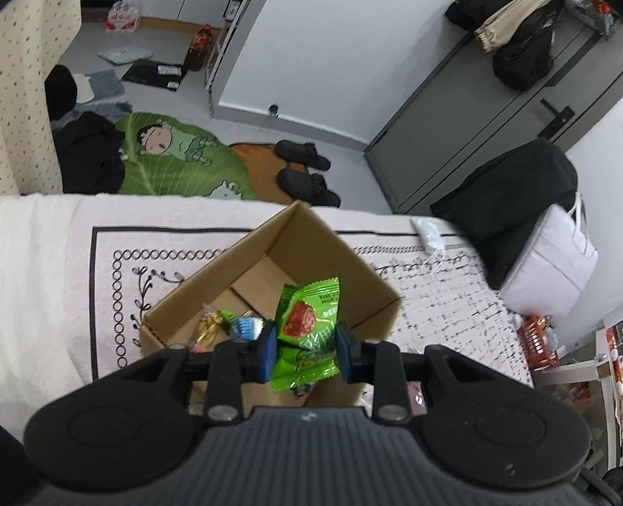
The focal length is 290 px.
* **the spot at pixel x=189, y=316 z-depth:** 25cm.
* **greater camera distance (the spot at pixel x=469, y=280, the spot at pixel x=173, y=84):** The spot at pixel x=173, y=84.
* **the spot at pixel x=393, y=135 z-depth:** 146cm.
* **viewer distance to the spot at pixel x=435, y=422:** 5cm.
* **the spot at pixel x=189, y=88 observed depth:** 117cm.
